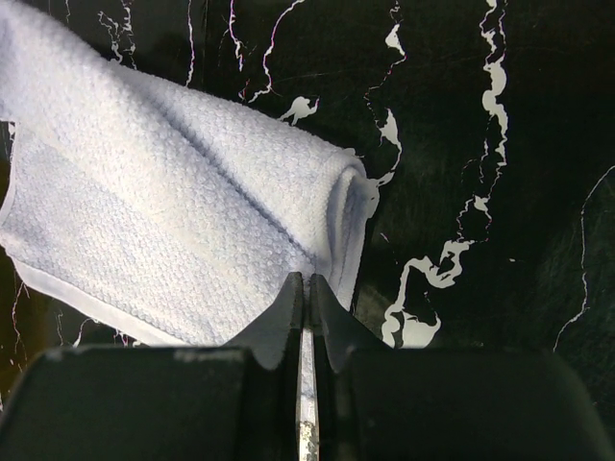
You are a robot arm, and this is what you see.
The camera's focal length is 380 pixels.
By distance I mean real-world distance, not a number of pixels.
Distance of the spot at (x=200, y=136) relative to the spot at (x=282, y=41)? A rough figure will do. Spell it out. two inches
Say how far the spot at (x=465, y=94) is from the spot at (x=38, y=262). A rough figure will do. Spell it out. ten inches
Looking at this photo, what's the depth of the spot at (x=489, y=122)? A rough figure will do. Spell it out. five inches
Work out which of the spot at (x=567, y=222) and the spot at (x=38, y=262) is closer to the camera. the spot at (x=567, y=222)
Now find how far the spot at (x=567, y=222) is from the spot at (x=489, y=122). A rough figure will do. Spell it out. two inches
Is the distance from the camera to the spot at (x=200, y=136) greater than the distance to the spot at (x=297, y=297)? yes
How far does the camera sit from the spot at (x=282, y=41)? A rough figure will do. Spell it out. six inches
